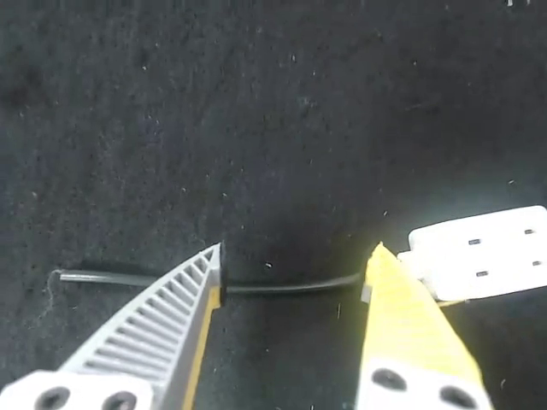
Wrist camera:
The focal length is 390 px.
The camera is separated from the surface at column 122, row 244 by 15.0 cm.
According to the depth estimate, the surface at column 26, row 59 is 15.5 cm from the camera.
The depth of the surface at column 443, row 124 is 16.3 cm.
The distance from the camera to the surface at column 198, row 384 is 14.6 cm.
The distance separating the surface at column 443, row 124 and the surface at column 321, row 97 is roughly 5.2 cm.
